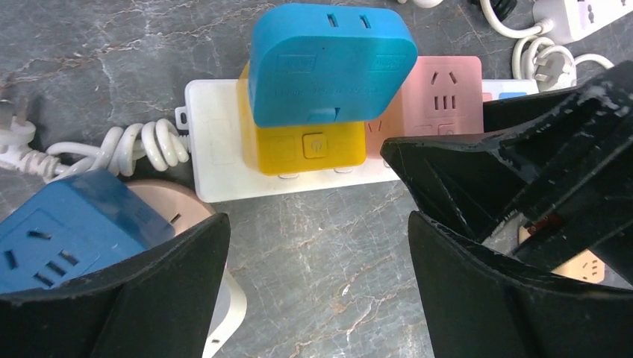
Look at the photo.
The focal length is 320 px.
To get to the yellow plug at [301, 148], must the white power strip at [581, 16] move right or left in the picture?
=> left
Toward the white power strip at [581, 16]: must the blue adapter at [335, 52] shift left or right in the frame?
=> right
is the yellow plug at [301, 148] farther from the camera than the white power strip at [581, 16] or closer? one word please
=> closer
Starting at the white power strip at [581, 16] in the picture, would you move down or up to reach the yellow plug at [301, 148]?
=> down
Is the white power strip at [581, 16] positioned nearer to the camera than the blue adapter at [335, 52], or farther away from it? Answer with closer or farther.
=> farther
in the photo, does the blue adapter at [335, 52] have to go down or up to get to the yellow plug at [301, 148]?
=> down
